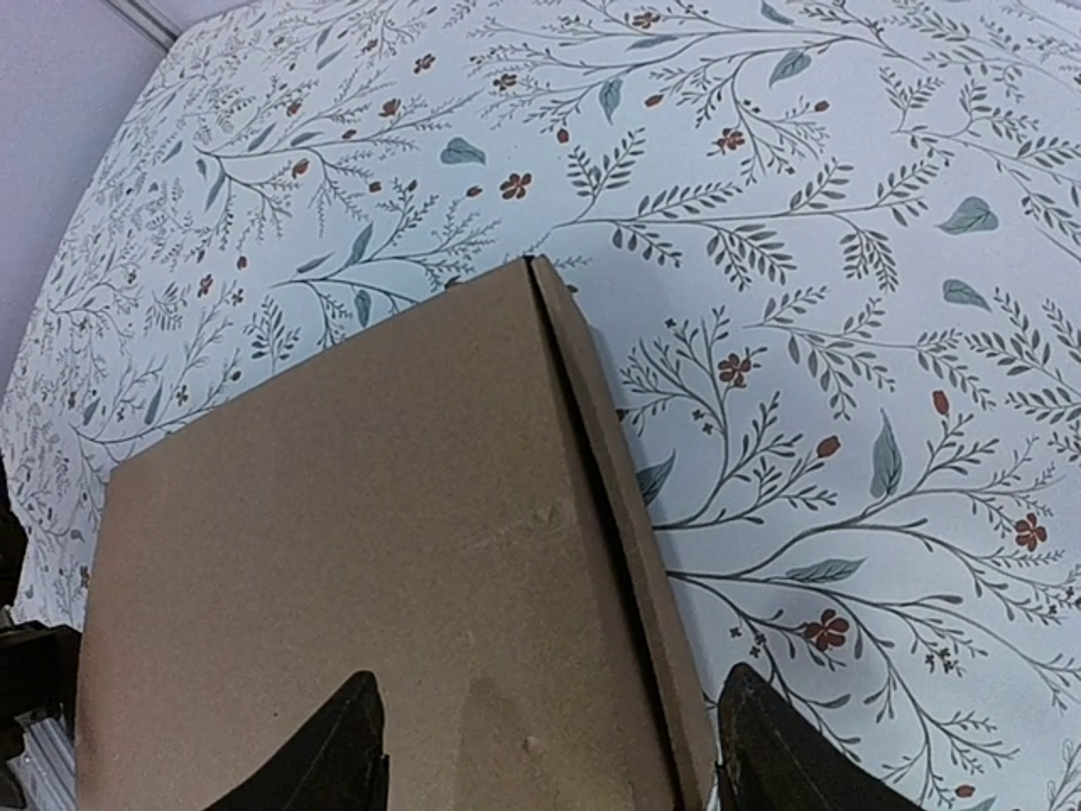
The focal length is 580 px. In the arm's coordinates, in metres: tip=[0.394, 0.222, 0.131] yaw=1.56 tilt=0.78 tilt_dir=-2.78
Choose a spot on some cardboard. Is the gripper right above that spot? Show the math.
Cardboard: pixel (414, 511)
Spot straight below the gripper: (606, 662)
Gap right in the picture ≈ -0.058 m
Gap up in the picture ≈ 0.041 m
Picture right, in the arm's axes = (cos(yaw), sin(yaw)) = (cos(1.56), sin(1.56)) = (0.011, 1.000)
Picture up, in the arm's axes = (-sin(yaw), cos(yaw)) = (-1.000, 0.011)
Move = gap right × picture right + gap up × picture up = -0.058 × (0.011, 1.000) + 0.041 × (-1.000, 0.011) = (-0.042, -0.058) m
Target = tip + move = (0.394, 0.222) + (-0.042, -0.058) = (0.352, 0.164) m
Distance to move = √((-0.042)² + (-0.058)²) = 0.072 m
Lined up (within 0.02 m)? 0.072 ≥ 0.02, so no
